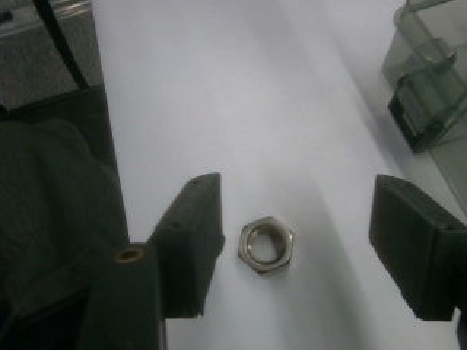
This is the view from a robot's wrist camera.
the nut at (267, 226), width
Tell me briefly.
Just about 0.020m.
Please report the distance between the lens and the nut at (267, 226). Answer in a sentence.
It's about 0.129m away.
